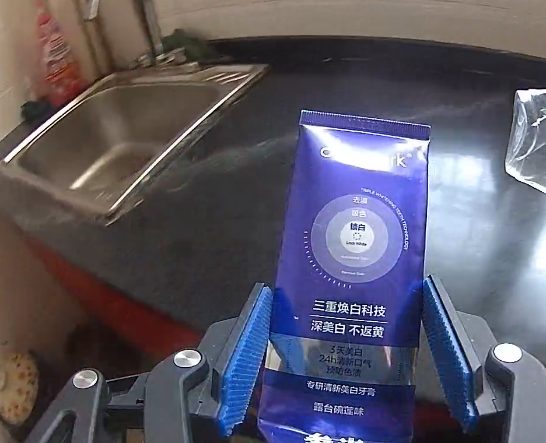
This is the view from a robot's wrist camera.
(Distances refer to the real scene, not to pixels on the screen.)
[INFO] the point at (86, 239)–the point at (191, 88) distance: 36.4cm
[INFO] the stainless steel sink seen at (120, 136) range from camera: 79.5cm
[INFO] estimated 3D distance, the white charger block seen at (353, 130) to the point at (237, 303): not in view
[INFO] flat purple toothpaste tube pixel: (350, 287)
